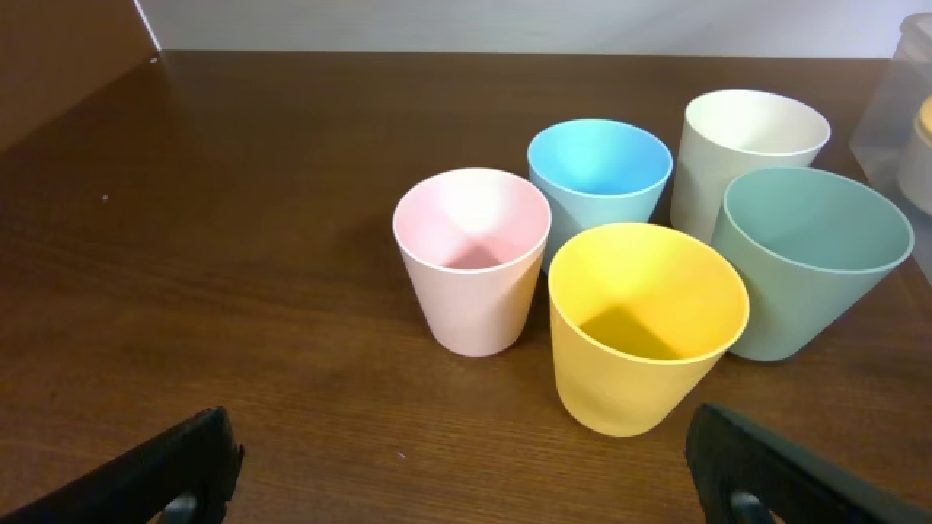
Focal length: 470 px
Using top-left origin pixel coordinates, which of the blue cup at pixel (x=600, y=160) or the pale yellow-green cup at pixel (x=648, y=293) has the minimum vertical coordinate? the blue cup
Were the pale yellow-green cup at pixel (x=648, y=293) exchanged with an item placed at the very middle of the picture, in which direction, right or left, would the item be carried? right
After a 180-degree roll of the camera about its lens axis, is the pink cup at pixel (x=471, y=220) pictured to the left or right of the pale yellow-green cup at pixel (x=648, y=293)? right
